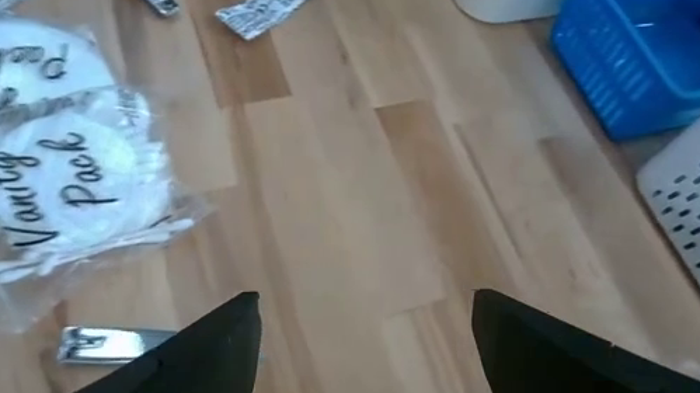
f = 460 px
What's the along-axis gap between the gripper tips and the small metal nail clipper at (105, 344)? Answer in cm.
Around 6.1 cm to go.

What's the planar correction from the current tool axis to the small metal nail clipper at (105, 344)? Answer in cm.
Approximately 10.4 cm to the left and 5.4 cm down.

